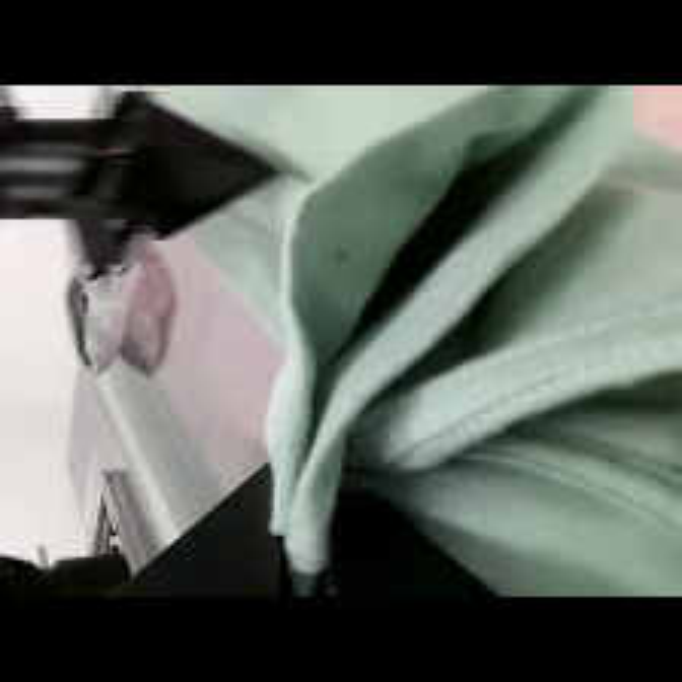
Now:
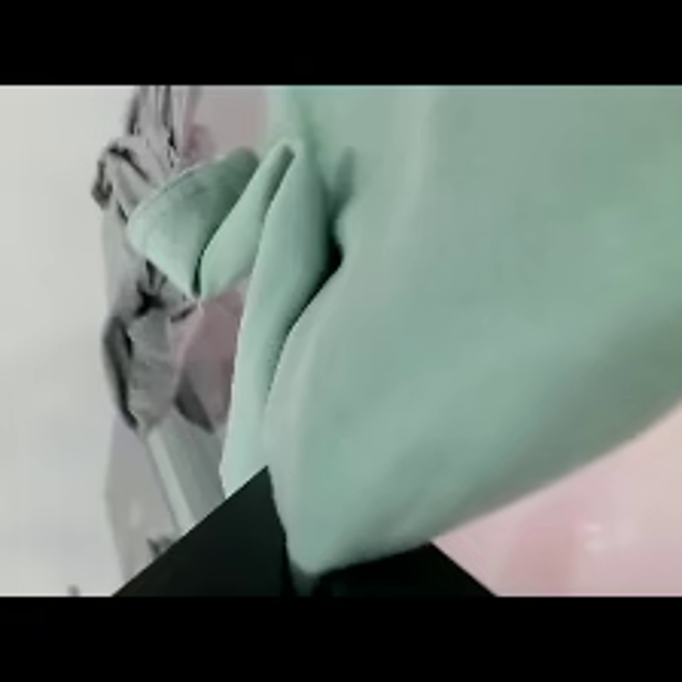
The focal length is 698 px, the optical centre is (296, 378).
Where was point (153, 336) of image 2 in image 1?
[102, 291]
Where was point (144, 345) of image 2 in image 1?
[96, 299]
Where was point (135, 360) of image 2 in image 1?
[90, 312]
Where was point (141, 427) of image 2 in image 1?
[95, 367]
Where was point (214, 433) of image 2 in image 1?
[152, 376]
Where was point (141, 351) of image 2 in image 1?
[94, 304]
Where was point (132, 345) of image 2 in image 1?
[89, 302]
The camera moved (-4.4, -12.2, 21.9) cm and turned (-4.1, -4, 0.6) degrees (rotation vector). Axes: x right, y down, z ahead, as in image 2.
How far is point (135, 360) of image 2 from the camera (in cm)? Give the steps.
Same point in image 1: (90, 312)
Lens distortion: small
Without the rotation = (90, 312) rotated by (4.1, 4, -0.6) degrees = (139, 265)
Parallax in y = 265 - 360 = -95 px
Pixels from centre = 265 - 378 = -113 px
Depth = (focal length · move down - pixels from centre · move ahead) / parallax = (698 · (-12.2) - (-113) · 21.9) / (-95) = (-8515.6 - (-2474.7)) / (-95) = -6040.9 / (-95) = 63.6 cm
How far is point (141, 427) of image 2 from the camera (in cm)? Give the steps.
Same point in image 1: (95, 367)
Lens distortion: small
Without the rotation = (95, 367) rotated by (4.1, 4, -0.6) degrees = (146, 319)
Parallax in y = 319 - 427 = -108 px
Pixels from centre = 319 - 378 = -59 px
Depth = (focal length · move down - pixels from centre · move ahead) / parallax = (698 · (-12.2) - (-59) · 21.9) / (-108) = (-8515.6 - (-1292.1)) / (-108) = -7223.5 / (-108) = 66.9 cm
